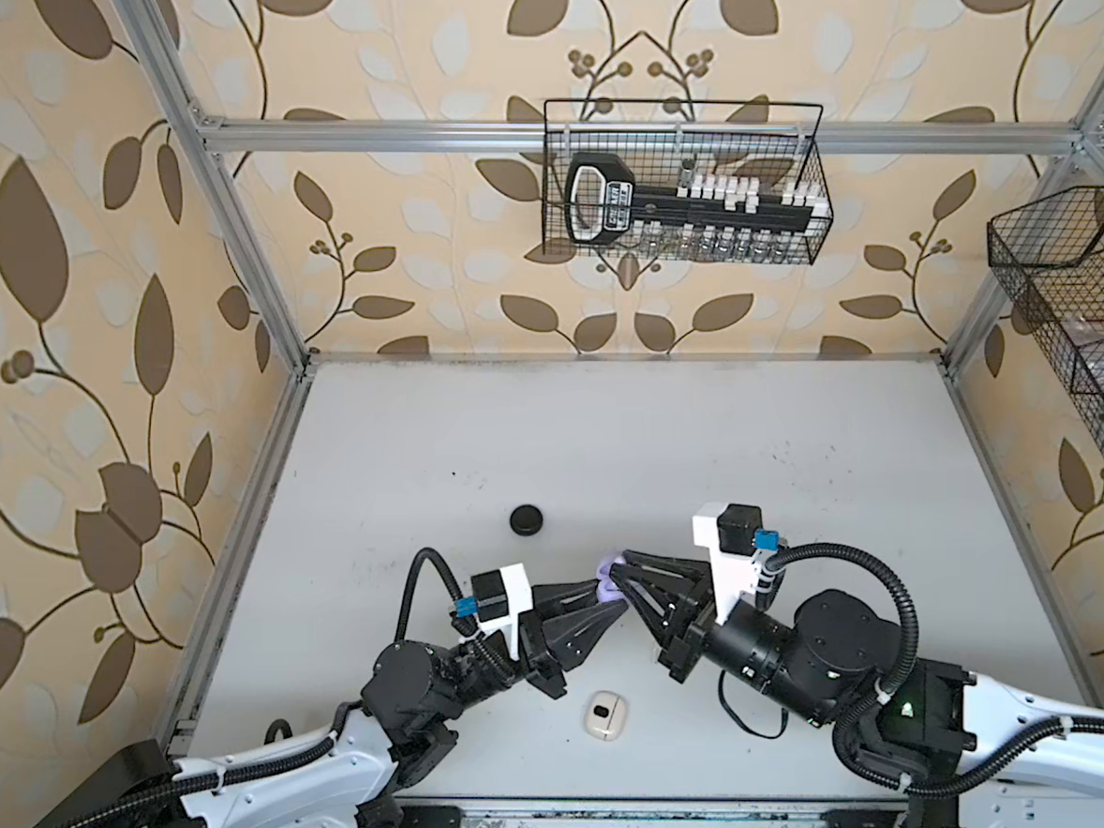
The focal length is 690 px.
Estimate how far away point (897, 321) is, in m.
1.195
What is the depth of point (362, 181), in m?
0.997
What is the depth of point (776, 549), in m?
0.514
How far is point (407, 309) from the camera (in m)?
1.187
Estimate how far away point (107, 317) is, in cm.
78.7
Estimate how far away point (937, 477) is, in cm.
106.6
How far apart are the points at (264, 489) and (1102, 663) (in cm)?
123.0
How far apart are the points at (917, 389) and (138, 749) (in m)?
1.174
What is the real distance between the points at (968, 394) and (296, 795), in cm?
119.9
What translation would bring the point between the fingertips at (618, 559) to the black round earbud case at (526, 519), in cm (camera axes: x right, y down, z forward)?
-11.4, 1.8, 40.1
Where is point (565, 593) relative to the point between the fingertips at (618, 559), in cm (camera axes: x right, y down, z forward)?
-4.7, 3.6, 2.5
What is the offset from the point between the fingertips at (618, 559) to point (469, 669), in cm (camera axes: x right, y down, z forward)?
-13.1, 9.6, -0.2
